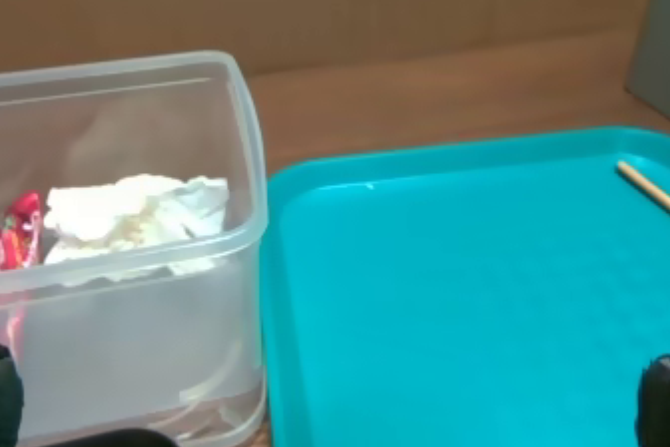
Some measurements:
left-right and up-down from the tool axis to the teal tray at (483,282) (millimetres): 83 right / 149 down
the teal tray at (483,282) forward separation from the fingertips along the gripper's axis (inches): 9
